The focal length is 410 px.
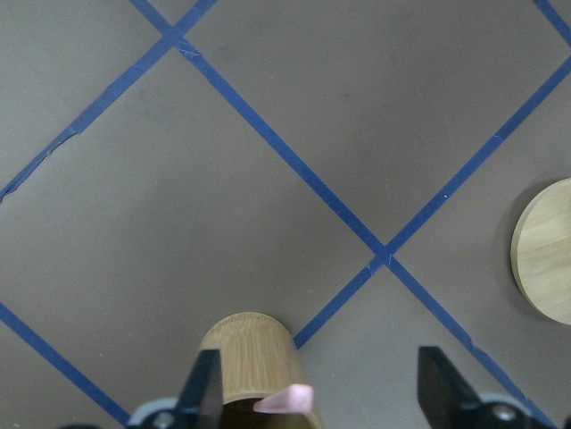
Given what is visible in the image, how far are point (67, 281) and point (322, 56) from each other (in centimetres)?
26.3

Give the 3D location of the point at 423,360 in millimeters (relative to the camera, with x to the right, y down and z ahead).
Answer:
(46, 52, 144)

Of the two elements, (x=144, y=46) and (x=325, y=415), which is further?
(x=325, y=415)

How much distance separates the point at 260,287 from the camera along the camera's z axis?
33.3 cm

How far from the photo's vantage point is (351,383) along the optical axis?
0.35 metres

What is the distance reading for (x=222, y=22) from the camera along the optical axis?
1.032 ft

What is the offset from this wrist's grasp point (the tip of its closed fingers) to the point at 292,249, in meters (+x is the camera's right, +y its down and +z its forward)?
(-0.010, -0.029, 0.174)

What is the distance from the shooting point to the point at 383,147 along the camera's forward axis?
13.18 inches

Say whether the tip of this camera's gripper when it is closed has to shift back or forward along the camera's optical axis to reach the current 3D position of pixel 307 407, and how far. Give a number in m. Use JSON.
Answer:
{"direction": "back", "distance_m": 0.036}

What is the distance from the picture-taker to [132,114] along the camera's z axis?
0.31 metres

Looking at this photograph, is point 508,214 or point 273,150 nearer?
point 273,150

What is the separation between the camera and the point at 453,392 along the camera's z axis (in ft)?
0.39

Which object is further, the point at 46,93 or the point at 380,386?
the point at 380,386

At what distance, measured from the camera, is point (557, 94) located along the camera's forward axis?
34.7 cm

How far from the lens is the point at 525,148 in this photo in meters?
0.35

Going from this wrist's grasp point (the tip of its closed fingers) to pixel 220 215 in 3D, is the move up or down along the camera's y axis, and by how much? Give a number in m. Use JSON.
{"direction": "up", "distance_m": 0.057}

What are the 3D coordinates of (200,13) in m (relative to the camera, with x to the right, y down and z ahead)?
(-0.069, -0.150, 0.313)

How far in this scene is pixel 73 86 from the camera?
30.7 centimetres

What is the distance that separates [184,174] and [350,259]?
0.490 feet

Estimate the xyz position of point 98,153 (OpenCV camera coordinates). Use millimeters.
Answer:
(-146, -44, 312)

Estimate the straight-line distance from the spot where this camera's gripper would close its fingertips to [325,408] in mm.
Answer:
215

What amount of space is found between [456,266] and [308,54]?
0.698 ft

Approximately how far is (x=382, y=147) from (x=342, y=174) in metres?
0.04

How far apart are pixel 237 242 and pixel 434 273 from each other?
6.58 inches

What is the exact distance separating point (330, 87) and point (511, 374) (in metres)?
0.29
